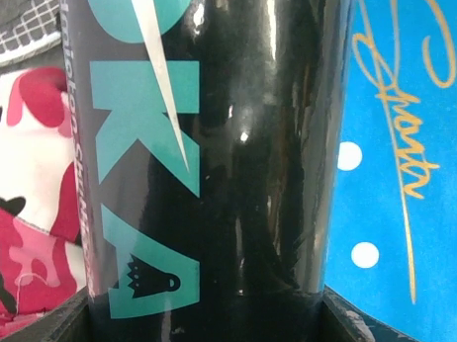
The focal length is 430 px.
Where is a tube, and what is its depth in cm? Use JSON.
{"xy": [207, 75], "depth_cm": 7.8}
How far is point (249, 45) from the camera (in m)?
0.076
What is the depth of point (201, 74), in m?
0.078
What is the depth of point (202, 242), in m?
0.090
